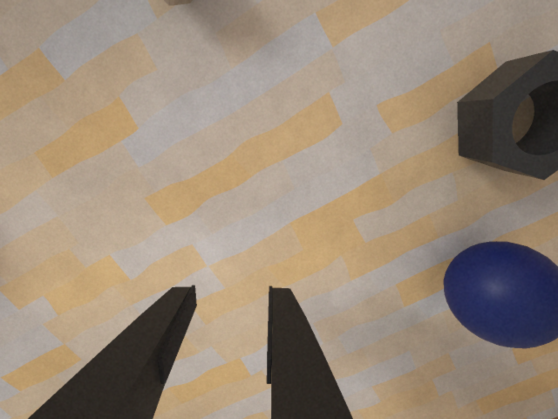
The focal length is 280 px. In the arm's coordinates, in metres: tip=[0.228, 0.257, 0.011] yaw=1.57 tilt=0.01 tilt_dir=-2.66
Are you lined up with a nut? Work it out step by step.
Nut: pixel (498, 111)
Going straight down, the gripper lands at: (243, 253)
Error right in the image ≈ 0.092 m
Error up in the image ≈ 0.066 m
Image right, in the arm's axes = (cos(yaw), sin(yaw)) = (cos(1.57), sin(1.57)) = (0.001, 1.000)
Image up, in the arm's axes = (-sin(yaw), cos(yaw)) = (-1.000, 0.001)
Move = error right * image right + error up * image up = 0.092 * (0.001, 1.000) + 0.066 * (-1.000, 0.001) = (-0.066, 0.092) m
Goal = tip + move = (0.228, 0.257) + (-0.066, 0.092) = (0.162, 0.349) m
Distance to move = sqrt((-0.066)^2 + 0.092^2) = 0.113 m
Lined up (within 0.02 m)? 0.113 >= 0.02, so no
